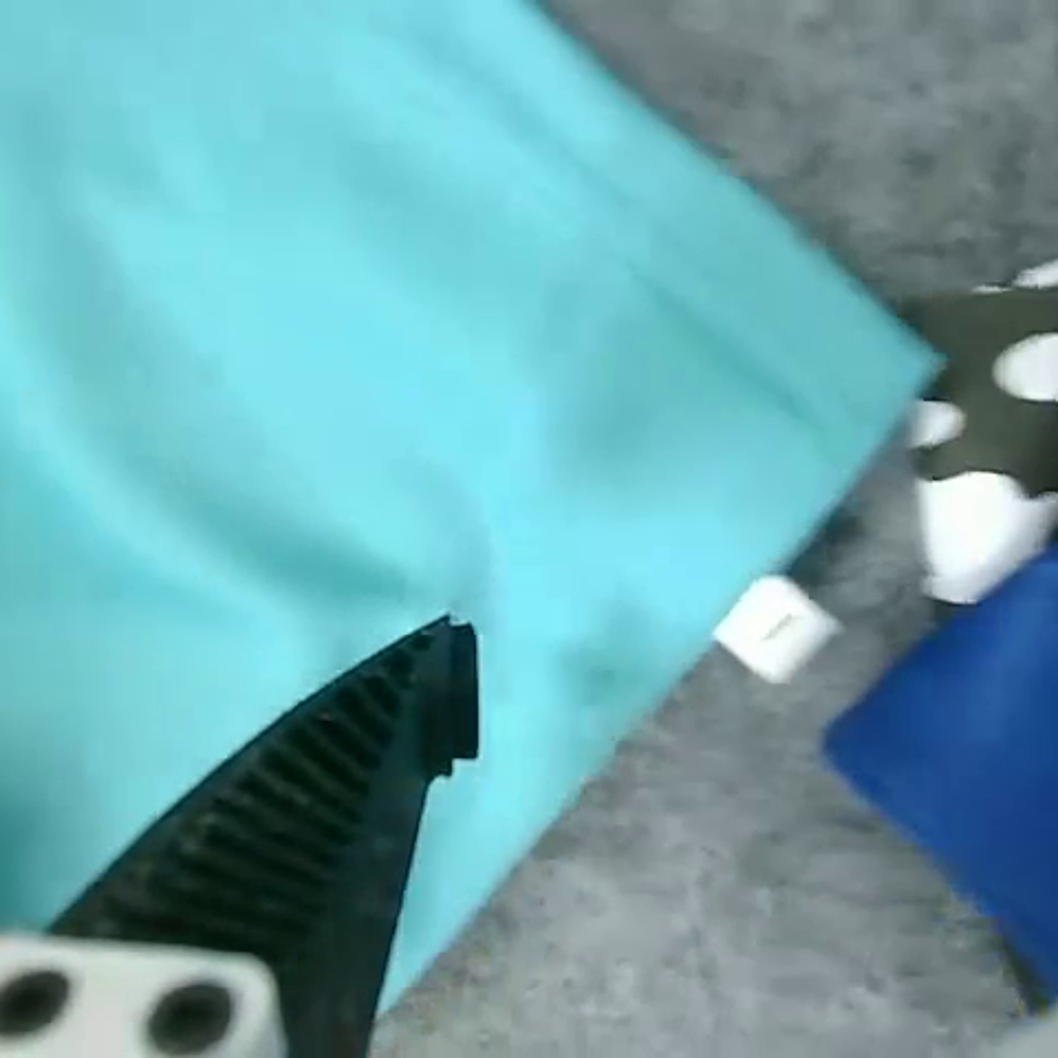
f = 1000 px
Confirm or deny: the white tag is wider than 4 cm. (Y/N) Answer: N
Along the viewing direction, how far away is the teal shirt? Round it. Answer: around 16 cm
